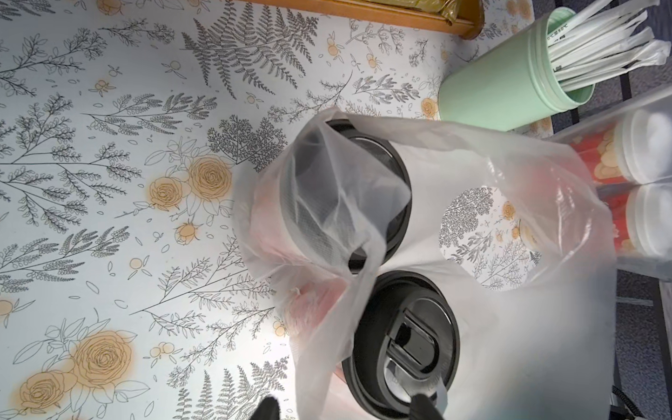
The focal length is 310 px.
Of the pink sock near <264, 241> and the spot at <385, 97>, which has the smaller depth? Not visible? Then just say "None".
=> None
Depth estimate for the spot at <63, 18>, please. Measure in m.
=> It's about 0.275 m away.
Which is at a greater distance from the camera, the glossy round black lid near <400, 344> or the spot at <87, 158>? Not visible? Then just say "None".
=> The spot at <87, 158> is further.
